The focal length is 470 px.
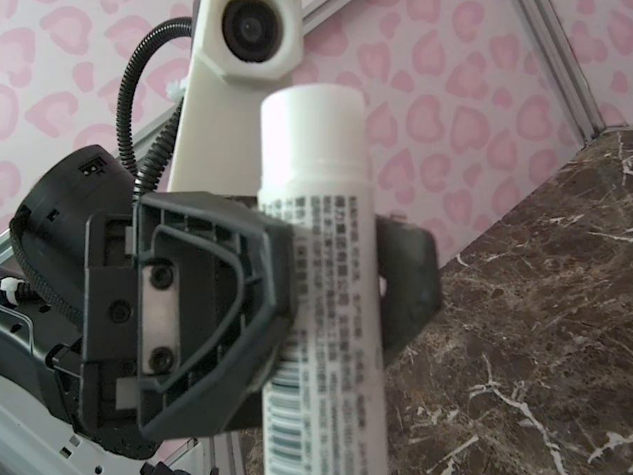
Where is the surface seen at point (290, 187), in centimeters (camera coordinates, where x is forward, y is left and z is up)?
(9.4, 0.5, 0.9)

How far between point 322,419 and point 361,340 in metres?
0.01

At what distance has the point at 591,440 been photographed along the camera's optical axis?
1.249 ft

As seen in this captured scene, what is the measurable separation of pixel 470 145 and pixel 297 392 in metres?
0.76

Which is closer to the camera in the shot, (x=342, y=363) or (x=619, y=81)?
(x=342, y=363)

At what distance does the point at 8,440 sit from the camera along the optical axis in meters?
0.36

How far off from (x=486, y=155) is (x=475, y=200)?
0.07 meters

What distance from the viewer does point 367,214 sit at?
96 millimetres

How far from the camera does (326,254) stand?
3.58 inches

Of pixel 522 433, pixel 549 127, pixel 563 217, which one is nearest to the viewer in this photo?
pixel 522 433

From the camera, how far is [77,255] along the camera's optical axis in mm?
214

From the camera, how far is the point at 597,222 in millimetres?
585

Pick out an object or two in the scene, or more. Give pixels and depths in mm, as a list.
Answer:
- white glue stick (311, 147): 94 mm

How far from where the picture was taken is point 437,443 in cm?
46.5

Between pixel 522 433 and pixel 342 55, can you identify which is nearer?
pixel 522 433

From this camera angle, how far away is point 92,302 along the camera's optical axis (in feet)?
0.46

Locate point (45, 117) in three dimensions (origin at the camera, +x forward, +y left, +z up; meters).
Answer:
(0.629, 0.375, 0.155)

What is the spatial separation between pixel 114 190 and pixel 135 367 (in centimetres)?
10.1
